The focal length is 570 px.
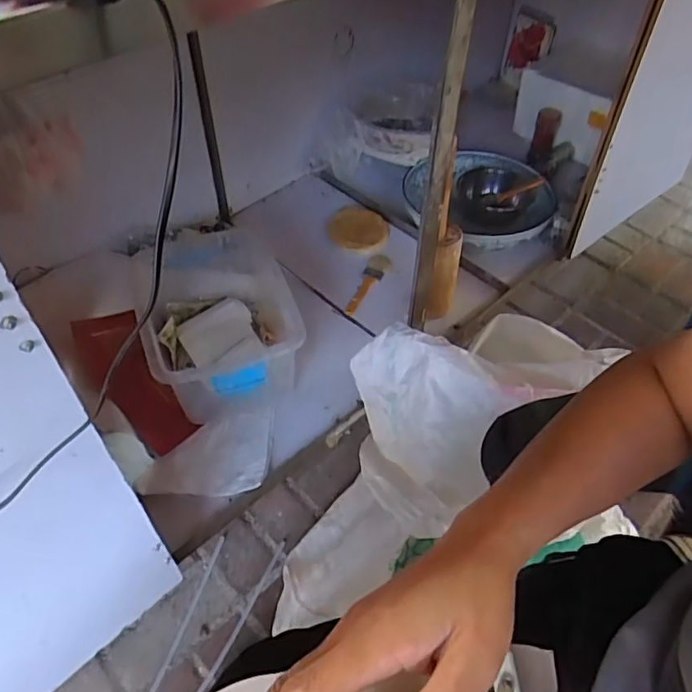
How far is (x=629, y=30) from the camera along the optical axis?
1255mm

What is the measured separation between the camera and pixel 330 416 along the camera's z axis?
3.280 feet

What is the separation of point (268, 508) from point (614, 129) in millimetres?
894

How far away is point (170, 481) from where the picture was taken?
35.45 inches

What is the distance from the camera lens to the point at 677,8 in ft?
2.64

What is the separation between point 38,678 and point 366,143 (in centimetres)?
112.3

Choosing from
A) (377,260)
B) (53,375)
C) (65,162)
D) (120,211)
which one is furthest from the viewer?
(377,260)

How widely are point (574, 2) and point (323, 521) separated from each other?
3.767 feet

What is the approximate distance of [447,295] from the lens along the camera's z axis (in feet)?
3.61

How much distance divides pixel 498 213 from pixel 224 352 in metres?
0.67

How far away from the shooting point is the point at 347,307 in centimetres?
115.3

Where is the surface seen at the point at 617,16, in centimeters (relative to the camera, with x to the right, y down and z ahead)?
(58.3, -70.6, 121.9)

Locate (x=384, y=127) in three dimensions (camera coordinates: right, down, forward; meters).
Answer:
(0.083, -0.477, 1.239)

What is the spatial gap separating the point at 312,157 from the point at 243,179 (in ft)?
0.56

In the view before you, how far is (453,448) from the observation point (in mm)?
725

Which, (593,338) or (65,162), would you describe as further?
(593,338)

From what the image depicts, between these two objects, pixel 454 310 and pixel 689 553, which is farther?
pixel 454 310

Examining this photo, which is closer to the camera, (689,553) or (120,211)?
(689,553)

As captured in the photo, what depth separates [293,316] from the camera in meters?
0.91

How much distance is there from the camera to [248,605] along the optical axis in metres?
0.92

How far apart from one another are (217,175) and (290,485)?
0.71 m

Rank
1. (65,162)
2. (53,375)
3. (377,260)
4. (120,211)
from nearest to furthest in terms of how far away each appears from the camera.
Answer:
1. (53,375)
2. (65,162)
3. (120,211)
4. (377,260)

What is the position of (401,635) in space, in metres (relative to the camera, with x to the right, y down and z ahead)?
(0.023, 0.122, 0.240)
